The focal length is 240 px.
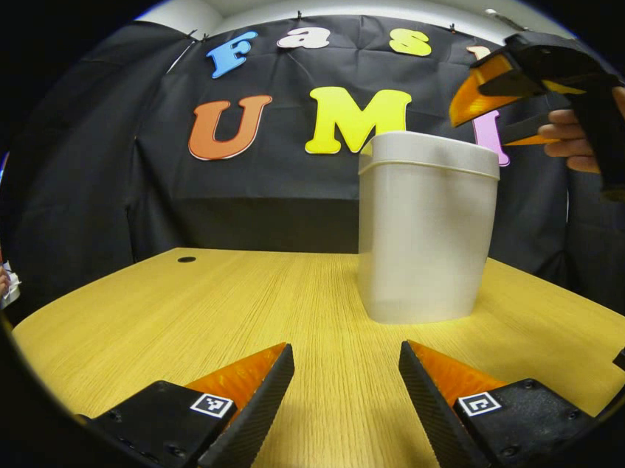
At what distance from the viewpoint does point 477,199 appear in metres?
0.235

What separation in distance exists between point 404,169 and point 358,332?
0.225 meters

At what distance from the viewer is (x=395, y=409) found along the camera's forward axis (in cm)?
12.8

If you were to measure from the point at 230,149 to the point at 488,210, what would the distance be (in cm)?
69.5

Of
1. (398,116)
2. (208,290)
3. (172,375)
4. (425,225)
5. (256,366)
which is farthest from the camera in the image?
(398,116)

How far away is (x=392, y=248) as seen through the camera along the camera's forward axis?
0.265m

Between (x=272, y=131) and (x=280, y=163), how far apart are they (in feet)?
0.425

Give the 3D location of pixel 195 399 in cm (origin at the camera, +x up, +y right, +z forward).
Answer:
(-7.3, -5.2, 6.4)

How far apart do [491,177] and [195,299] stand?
18.62 inches

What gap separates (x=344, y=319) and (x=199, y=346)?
0.190 m

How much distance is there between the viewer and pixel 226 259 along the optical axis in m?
0.594

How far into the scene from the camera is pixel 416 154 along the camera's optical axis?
0.231 metres

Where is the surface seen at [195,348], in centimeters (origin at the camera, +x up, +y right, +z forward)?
(-13.7, -13.5, 21.0)

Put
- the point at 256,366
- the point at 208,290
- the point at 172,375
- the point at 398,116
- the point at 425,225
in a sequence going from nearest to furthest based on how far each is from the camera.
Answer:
the point at 256,366, the point at 172,375, the point at 425,225, the point at 208,290, the point at 398,116

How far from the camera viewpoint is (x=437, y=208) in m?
0.243

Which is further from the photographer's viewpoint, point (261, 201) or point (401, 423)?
point (261, 201)

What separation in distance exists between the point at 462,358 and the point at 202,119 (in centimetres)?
93.8

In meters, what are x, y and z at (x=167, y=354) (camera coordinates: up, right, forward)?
(-0.139, -0.166, 0.188)

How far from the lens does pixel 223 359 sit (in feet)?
0.646

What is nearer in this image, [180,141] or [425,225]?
[425,225]

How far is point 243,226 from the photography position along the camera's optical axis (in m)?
0.684

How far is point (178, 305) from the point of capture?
0.308 m
